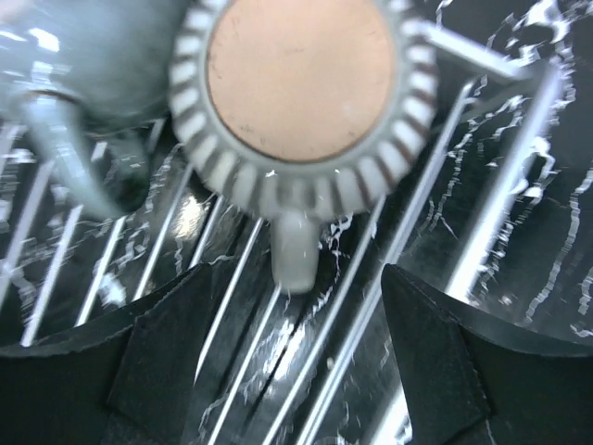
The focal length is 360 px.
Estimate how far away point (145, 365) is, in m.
0.09
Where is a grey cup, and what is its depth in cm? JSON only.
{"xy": [85, 62], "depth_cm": 11.6}
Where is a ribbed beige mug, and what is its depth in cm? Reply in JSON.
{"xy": [301, 102], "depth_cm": 11.3}
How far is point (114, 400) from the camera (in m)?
0.07
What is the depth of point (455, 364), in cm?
7.9
